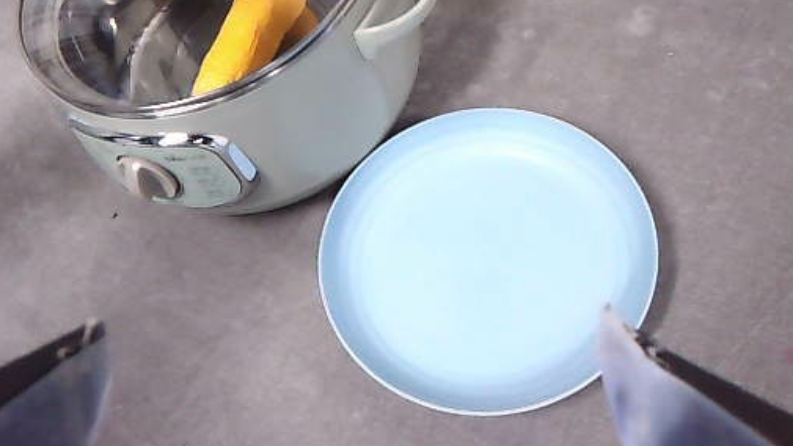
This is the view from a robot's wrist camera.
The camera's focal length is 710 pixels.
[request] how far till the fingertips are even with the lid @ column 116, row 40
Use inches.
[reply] 15.5 in forward.
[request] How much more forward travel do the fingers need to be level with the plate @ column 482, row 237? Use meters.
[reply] Roughly 0.289 m ahead of the tips.
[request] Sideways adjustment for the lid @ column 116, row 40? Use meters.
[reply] Close to 0.171 m to the left.
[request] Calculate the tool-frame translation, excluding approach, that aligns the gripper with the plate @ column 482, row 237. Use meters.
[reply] It's 0.077 m to the right and 0.108 m down.
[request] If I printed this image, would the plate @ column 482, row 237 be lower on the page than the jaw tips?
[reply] No.
